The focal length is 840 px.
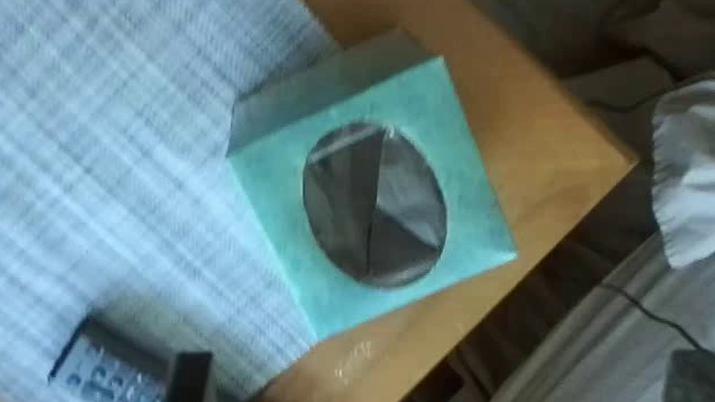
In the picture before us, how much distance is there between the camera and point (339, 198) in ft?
1.339

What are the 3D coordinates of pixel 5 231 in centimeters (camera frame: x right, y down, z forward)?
(-22.7, 1.9, 52.2)

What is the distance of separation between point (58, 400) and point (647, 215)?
0.620 metres

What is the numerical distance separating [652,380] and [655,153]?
0.214 meters

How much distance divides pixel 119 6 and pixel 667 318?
1.881 ft

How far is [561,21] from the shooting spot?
3.850 ft

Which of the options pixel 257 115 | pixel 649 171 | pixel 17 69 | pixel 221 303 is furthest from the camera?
pixel 649 171

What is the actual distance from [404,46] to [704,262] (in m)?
0.467

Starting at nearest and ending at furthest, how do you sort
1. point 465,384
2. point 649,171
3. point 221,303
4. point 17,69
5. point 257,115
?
point 257,115 < point 17,69 < point 221,303 < point 649,171 < point 465,384

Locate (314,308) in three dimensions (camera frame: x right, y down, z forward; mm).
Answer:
(-22, 54, 417)

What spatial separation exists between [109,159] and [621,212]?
60.6 centimetres

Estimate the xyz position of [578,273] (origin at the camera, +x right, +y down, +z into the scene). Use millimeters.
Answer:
(245, 83, 959)

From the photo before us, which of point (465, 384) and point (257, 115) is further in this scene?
point (465, 384)

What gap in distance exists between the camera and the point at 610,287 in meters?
0.878

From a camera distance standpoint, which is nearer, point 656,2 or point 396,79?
point 396,79

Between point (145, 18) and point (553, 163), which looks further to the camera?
point (553, 163)

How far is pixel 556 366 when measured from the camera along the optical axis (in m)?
0.913

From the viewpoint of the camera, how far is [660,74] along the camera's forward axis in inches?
41.45

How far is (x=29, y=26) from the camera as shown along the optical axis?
493mm

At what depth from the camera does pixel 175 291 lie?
54.6 centimetres

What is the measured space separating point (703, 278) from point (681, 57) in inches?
14.99

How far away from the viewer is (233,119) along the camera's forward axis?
1.583 feet

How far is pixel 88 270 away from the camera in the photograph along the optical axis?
0.535m
